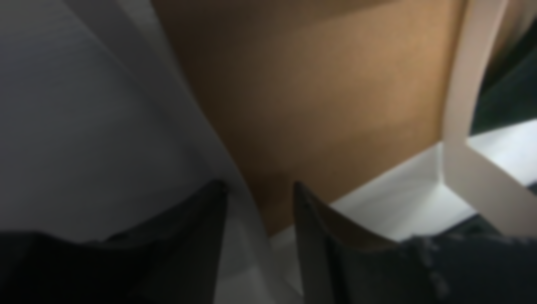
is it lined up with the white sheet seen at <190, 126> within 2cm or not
No
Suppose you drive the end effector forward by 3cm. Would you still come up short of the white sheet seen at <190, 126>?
No
